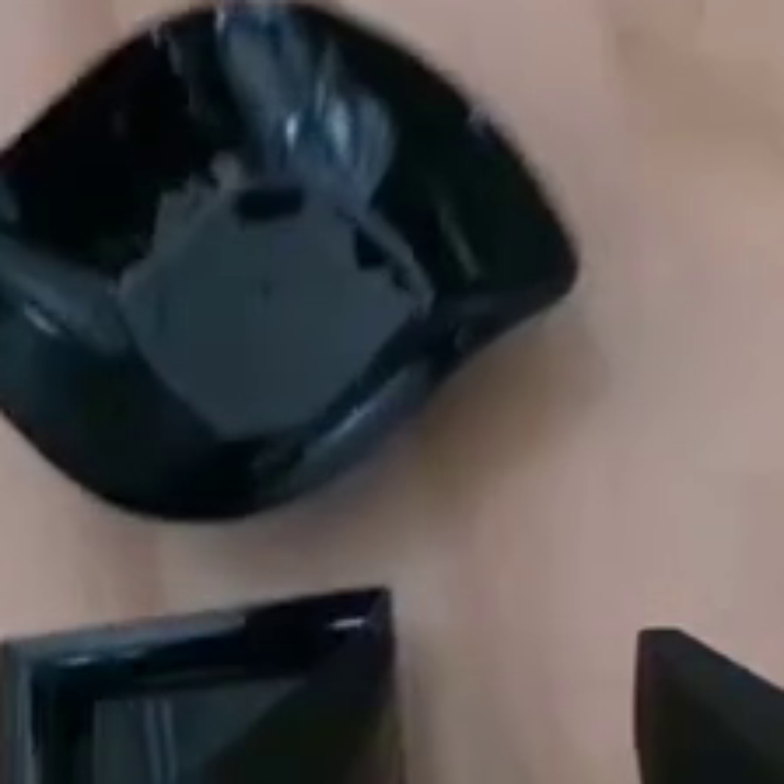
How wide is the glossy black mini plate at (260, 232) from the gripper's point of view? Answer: About 8.6 cm, judging by the image.
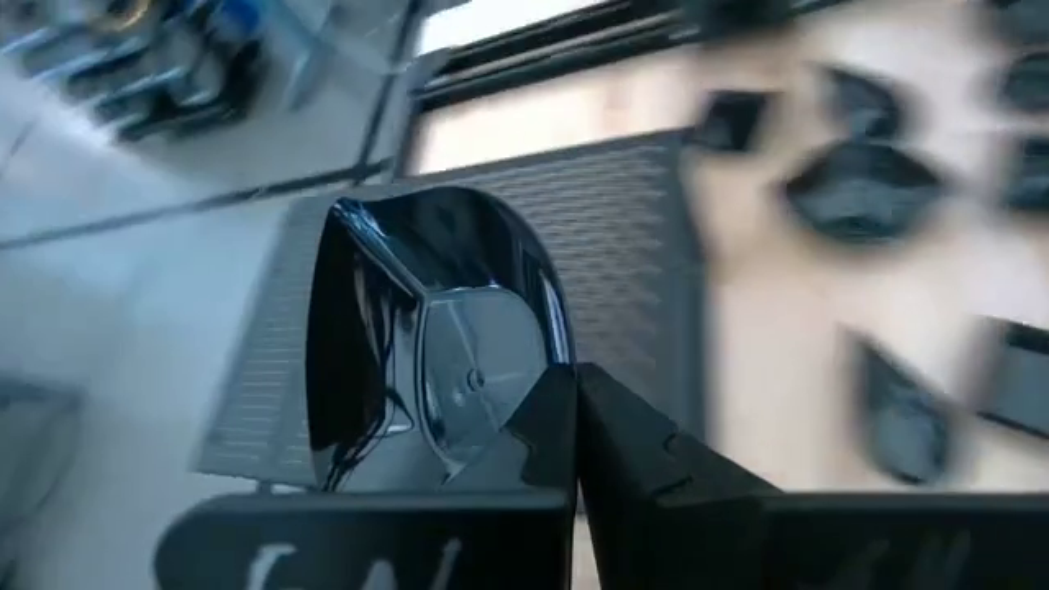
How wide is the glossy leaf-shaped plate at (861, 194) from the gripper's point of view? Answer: About 7.9 cm, judging by the image.
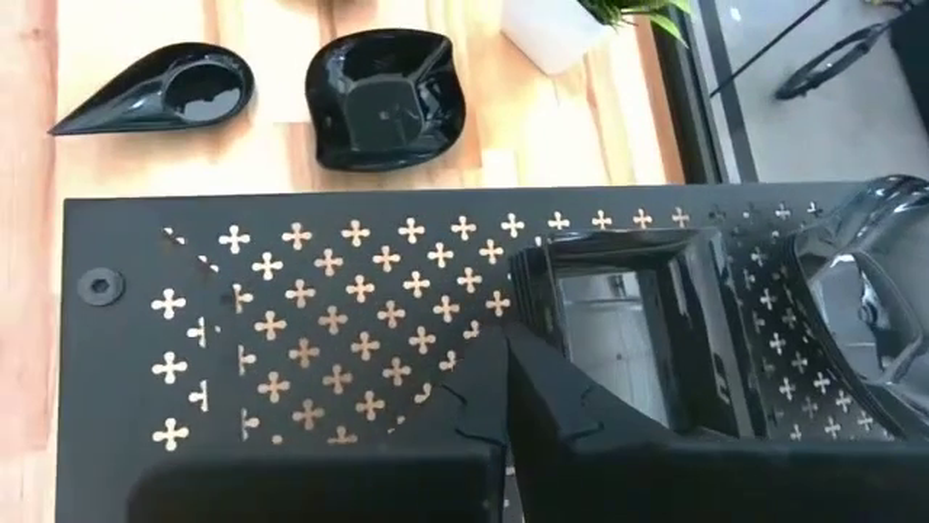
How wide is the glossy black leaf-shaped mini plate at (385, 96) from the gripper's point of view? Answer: About 8.7 cm, judging by the image.
